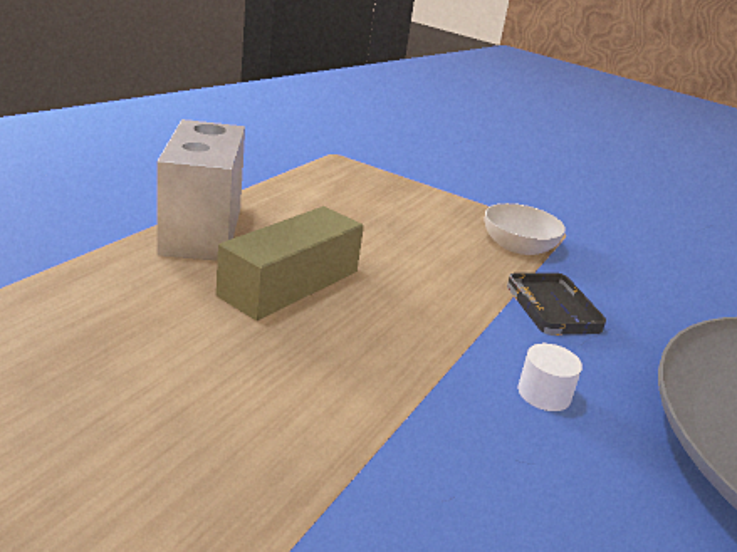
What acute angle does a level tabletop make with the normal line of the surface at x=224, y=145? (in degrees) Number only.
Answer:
90
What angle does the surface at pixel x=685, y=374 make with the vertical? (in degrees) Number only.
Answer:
62
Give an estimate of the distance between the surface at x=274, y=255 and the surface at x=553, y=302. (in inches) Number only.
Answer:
9
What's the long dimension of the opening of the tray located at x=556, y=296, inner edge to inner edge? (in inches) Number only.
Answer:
3
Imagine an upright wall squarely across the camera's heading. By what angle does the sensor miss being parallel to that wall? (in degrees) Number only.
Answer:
29
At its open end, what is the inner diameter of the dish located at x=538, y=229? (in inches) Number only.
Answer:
3
